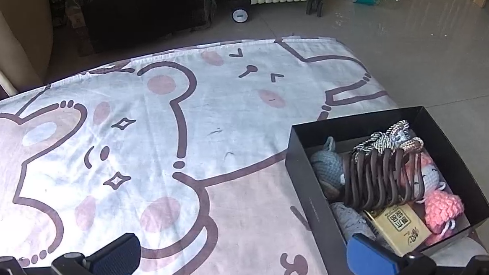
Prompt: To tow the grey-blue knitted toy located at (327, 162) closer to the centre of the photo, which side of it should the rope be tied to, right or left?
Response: left

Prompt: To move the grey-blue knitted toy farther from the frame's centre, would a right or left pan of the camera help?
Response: left

